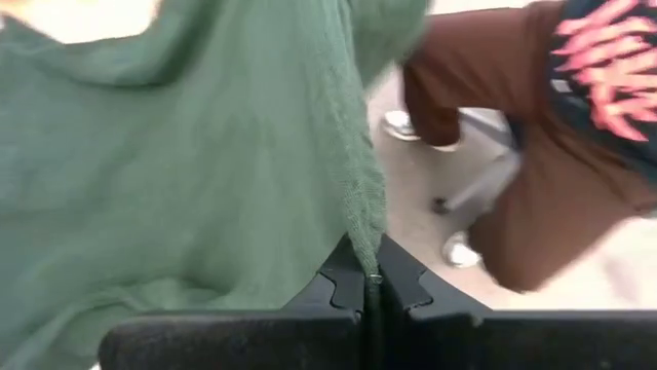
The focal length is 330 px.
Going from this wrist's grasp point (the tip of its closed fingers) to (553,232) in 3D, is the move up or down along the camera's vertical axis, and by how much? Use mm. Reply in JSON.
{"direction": "down", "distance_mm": 70}

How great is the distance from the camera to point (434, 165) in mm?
1231

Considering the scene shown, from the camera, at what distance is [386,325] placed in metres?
0.073

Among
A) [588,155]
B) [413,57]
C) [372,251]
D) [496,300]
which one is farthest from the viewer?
[496,300]

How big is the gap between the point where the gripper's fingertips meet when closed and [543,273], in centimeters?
74.3

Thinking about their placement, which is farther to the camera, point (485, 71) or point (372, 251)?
point (485, 71)

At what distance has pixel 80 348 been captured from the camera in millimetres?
308

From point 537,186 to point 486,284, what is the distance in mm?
576

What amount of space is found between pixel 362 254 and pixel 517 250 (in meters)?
0.734

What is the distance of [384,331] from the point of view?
2.93 inches

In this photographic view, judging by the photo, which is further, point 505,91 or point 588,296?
point 588,296

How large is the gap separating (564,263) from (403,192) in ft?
1.861

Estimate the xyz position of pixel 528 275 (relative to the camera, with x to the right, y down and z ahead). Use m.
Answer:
(0.415, 0.184, 0.695)

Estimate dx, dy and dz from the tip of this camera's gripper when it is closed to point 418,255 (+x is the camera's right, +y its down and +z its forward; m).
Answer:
(0.286, 0.208, 1.018)

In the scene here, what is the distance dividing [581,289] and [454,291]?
146.8cm

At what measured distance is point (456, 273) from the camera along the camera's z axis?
44.62 inches

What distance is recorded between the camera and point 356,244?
0.088m

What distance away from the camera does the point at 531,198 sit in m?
0.687

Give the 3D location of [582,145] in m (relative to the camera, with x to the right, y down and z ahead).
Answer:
(0.483, -0.082, 0.632)

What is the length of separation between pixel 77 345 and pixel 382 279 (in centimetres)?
36.5

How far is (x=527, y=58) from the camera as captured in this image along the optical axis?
0.693 m

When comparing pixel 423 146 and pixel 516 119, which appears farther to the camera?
pixel 423 146

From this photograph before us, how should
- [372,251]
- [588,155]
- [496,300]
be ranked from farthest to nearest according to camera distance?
[496,300]
[588,155]
[372,251]

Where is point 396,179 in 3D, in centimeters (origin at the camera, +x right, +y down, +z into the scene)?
(23.5, -3.2, 119.3)

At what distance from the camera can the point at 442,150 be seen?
125.3 centimetres

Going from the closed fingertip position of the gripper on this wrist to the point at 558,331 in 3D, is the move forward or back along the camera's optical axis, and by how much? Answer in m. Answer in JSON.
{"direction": "back", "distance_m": 0.075}
